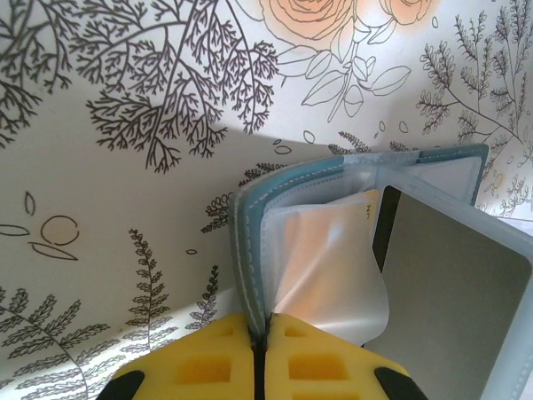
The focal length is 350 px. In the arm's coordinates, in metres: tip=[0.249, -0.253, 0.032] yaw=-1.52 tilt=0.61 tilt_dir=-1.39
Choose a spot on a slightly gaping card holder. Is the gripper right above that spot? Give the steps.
Slightly gaping card holder: pixel (372, 248)
Going straight down, the gripper lands at: (223, 296)
Offset right in the picture ≈ 0.049 m
Offset up in the picture ≈ 0.008 m
Picture right, in the arm's axes = (cos(yaw), sin(yaw)) = (cos(-1.52), sin(-1.52)) = (0.051, -0.999)
Picture up, in the arm's axes = (-sin(yaw), cos(yaw)) = (0.999, 0.051)
Move = offset right × picture right + offset up × picture up = 0.049 × (0.051, -0.999) + 0.008 × (0.999, 0.051) = (0.010, -0.049) m
New position = tip + move = (0.249, -0.253) + (0.010, -0.049) = (0.259, -0.302) m
Distance to move = √(0.010² + (-0.049)²) = 0.050 m
Lined up (within 0.02 m)? 0.050 ≥ 0.02, so no
